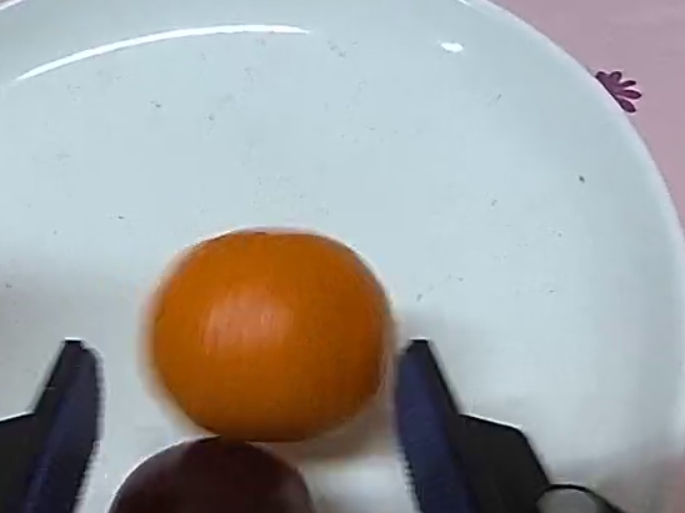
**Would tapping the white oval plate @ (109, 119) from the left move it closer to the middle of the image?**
yes

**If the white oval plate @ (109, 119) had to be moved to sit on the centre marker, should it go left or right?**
right

